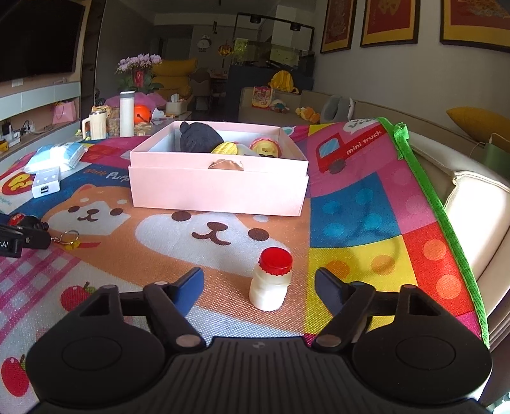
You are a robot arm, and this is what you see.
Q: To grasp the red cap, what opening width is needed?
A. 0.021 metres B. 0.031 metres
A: A. 0.021 metres
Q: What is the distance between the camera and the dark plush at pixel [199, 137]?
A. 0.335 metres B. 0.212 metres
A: A. 0.335 metres
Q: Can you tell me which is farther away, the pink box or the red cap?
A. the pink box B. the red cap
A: A. the pink box
